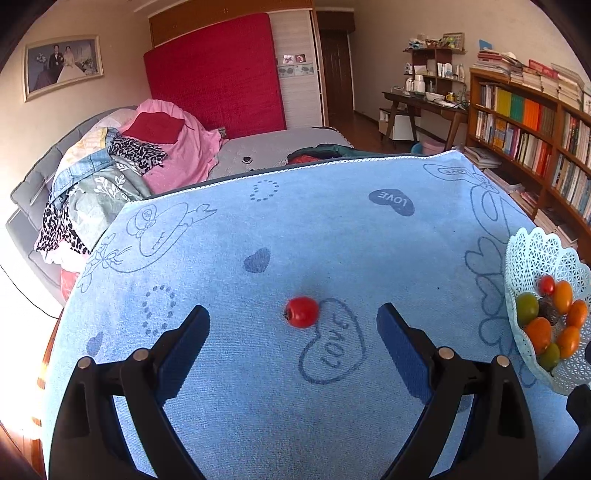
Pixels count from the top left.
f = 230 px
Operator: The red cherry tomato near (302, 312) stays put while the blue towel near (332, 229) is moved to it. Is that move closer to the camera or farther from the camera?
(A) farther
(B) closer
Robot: (B) closer
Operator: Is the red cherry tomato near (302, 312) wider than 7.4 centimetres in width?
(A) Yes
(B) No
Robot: (B) No
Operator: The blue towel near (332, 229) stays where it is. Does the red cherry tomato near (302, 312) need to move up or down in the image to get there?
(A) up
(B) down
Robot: (A) up
